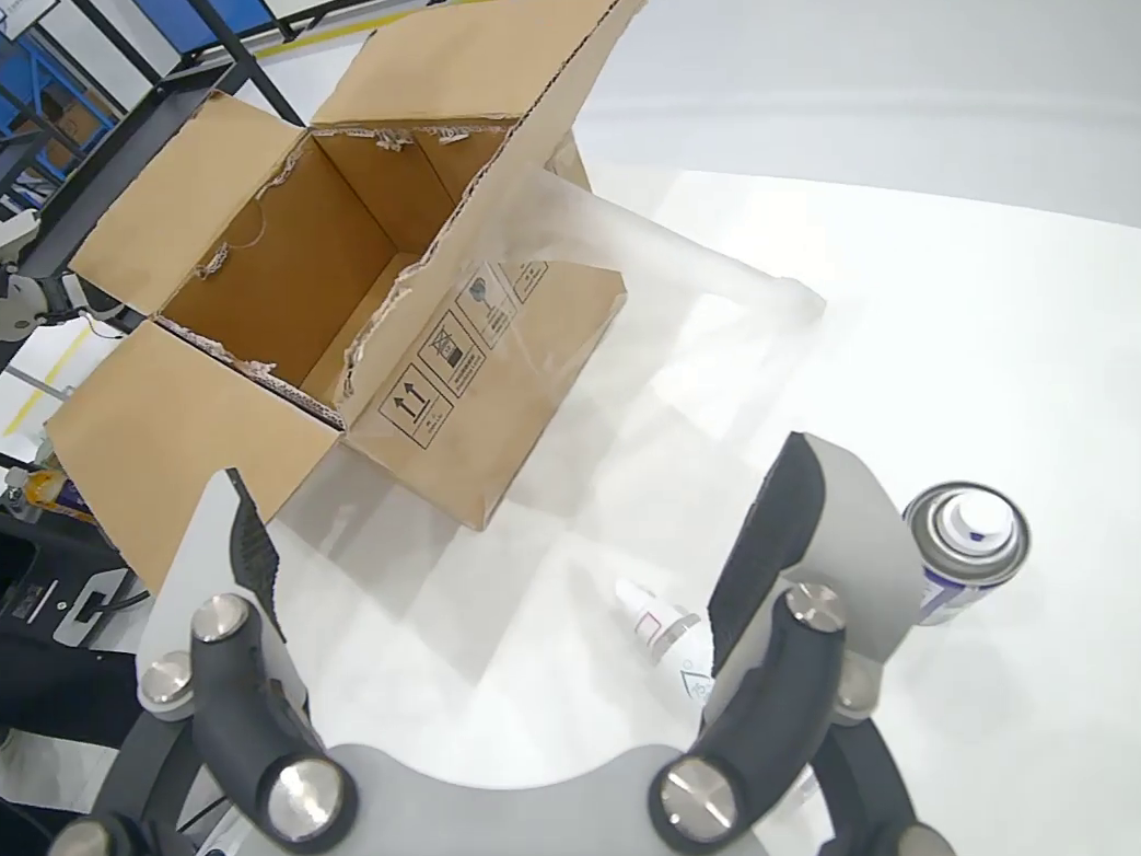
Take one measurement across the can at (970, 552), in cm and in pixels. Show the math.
Real span ≈ 4.7 cm
Endpoints: (959, 481), (978, 600)
Span in the image = √((978 - 959)² + (600 - 481)²) = 121 px
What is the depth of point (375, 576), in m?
0.42
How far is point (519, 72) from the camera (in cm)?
35.5
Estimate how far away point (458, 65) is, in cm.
39.4
